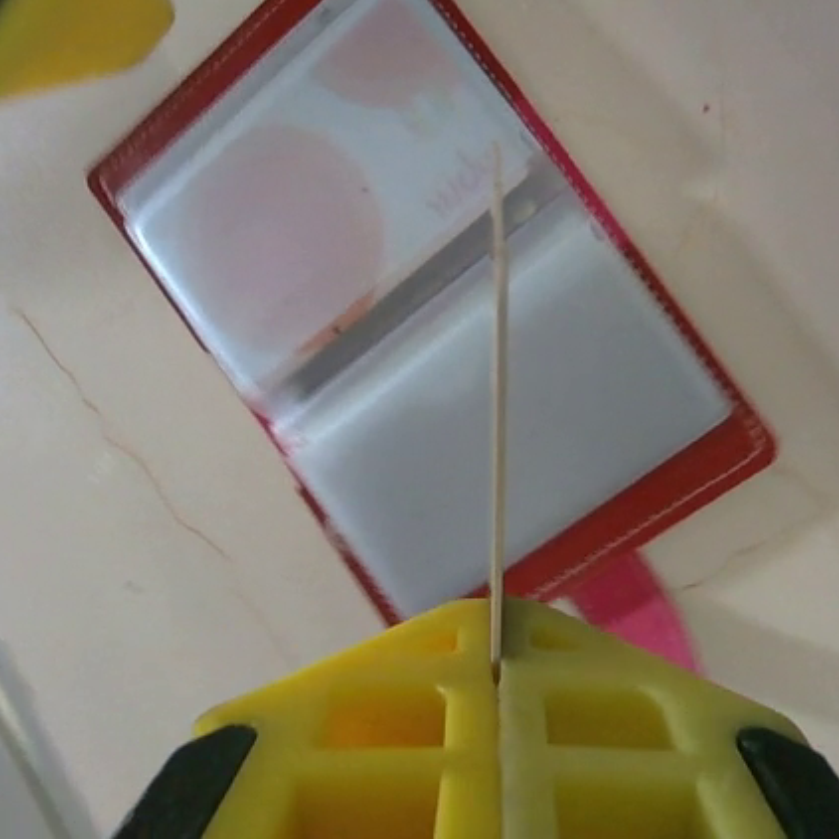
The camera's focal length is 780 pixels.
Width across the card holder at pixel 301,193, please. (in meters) approximately 0.097 m
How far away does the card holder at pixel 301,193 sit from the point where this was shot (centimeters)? approximately 18.7 cm
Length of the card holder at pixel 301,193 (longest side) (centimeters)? approximately 15.4 cm
